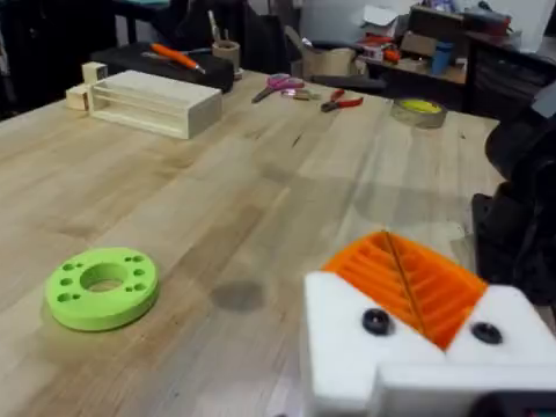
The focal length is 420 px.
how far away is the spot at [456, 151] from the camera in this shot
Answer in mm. 722mm
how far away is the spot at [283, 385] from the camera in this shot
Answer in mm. 312mm
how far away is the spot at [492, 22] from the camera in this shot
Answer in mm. 1723mm
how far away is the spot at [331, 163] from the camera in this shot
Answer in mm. 635mm
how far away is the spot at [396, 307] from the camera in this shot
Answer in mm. 136mm
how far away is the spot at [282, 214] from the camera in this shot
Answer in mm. 506mm
